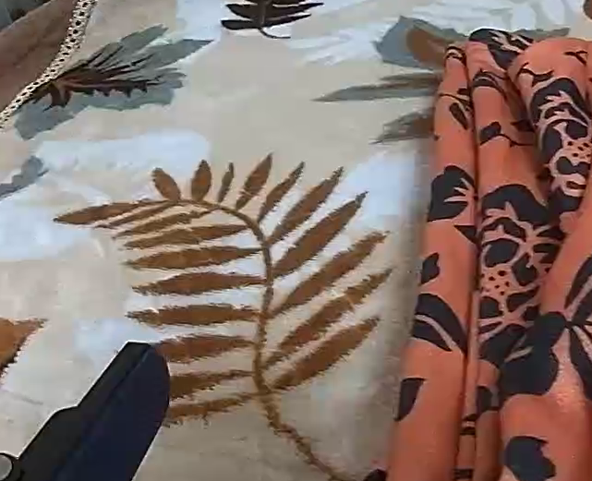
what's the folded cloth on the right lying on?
it's lying on a beige fabric with a leaf print.
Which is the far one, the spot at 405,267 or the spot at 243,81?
spot at 243,81
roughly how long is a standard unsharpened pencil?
it's about 19 cm long.
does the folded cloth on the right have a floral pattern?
yes, it does
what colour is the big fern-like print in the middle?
golden brown
